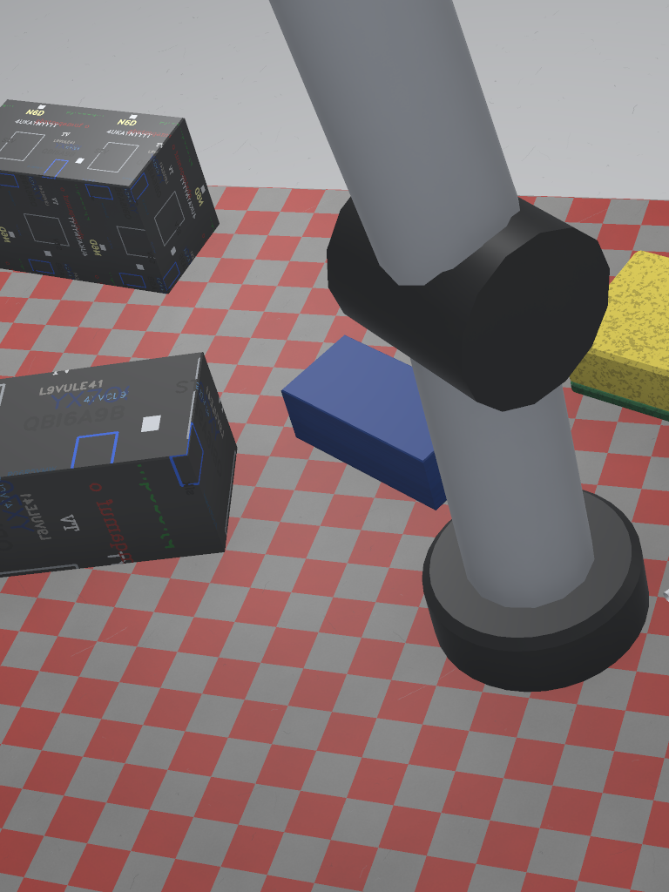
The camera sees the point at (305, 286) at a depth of 106 cm.
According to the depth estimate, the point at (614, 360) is 92 cm from the camera.
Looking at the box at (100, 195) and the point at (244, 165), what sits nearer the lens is the box at (100, 195).
